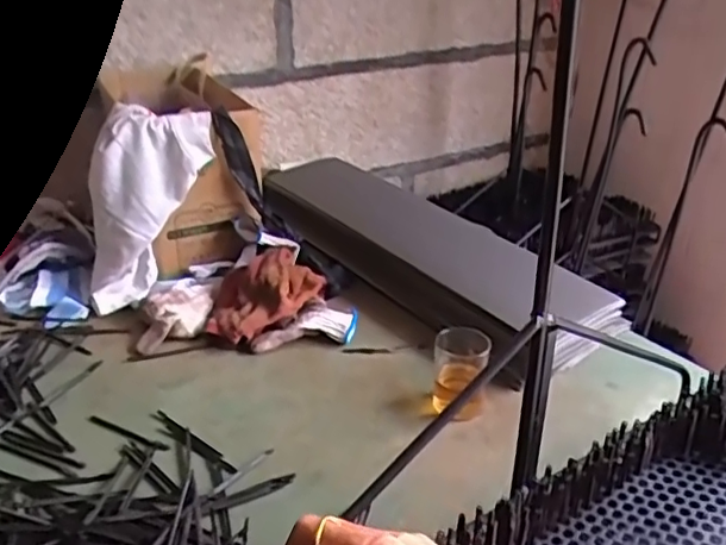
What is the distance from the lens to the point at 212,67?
1.268 meters

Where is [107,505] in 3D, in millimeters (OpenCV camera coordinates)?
(-229, 209, 606)

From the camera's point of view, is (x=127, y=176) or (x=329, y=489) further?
(x=127, y=176)

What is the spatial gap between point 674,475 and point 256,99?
1.061 m

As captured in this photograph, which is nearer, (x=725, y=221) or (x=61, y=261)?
(x=61, y=261)

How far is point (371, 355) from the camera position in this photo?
0.823 meters

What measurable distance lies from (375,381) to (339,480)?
150mm

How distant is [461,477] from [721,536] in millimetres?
243

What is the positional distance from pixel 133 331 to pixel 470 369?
0.440 metres

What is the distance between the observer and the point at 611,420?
0.698 meters

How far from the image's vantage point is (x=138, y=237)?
892 mm

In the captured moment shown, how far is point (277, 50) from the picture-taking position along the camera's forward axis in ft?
4.414

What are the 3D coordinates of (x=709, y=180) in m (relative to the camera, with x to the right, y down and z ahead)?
(0.590, -0.157, 1.147)

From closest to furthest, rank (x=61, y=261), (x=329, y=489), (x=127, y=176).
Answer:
(x=329, y=489) < (x=127, y=176) < (x=61, y=261)

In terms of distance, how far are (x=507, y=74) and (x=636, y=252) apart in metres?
0.462

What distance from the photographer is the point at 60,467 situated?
0.653 meters

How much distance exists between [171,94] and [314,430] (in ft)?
2.329

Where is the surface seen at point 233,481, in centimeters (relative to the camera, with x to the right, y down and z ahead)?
(-12.2, 19.8, 63.9)

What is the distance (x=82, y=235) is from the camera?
3.274 feet

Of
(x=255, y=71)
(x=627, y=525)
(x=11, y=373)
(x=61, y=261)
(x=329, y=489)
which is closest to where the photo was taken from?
(x=627, y=525)

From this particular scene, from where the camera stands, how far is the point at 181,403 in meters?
0.741

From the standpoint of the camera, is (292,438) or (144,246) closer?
(292,438)

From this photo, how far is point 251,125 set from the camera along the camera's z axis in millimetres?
940
